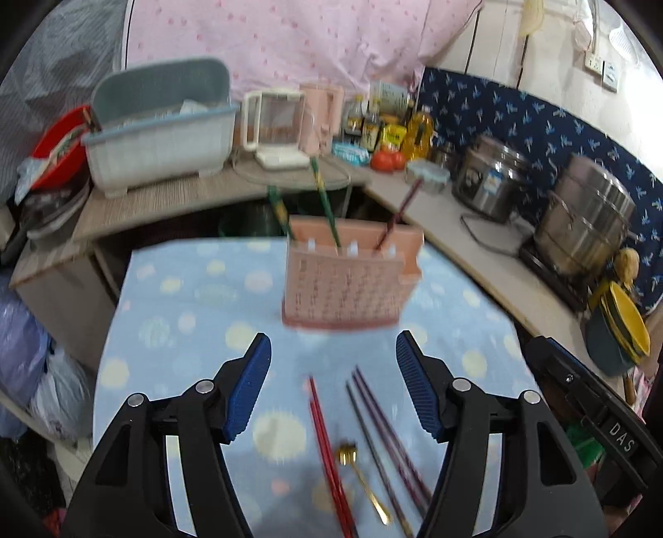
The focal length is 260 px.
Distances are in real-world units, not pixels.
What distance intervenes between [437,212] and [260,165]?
0.519m

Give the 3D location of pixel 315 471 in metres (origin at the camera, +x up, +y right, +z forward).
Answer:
(-0.220, -0.018, 0.213)

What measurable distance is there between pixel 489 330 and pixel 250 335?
424 mm

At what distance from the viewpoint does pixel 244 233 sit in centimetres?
76.9

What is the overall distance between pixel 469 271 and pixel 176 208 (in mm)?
649

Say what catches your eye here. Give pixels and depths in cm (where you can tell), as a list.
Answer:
- blue dotted cloth [187,315]: 33.5 cm
- pink utensil holder [346,279]: 30.6 cm
- blender jug [276,124]: 62.8 cm
- gold fork [361,476]: 21.3 cm
- dish rack [162,137]: 41.0 cm
- dark maroon chopstick [394,218]

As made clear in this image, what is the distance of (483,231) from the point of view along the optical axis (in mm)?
663

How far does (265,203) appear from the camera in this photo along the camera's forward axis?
28.49 inches

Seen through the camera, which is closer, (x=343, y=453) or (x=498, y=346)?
(x=343, y=453)

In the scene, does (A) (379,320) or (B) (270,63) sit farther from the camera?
(B) (270,63)

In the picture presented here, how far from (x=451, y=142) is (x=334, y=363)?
116.7 centimetres

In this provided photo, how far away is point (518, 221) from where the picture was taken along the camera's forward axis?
84.3 cm

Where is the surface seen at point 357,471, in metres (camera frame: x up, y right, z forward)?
(-0.225, 0.028, 0.217)

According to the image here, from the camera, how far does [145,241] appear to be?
0.482 metres

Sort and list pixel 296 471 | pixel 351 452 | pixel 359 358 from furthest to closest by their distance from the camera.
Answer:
1. pixel 359 358
2. pixel 351 452
3. pixel 296 471

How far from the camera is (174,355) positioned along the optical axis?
0.925ft

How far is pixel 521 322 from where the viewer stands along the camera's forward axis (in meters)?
0.427

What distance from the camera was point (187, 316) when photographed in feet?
1.091
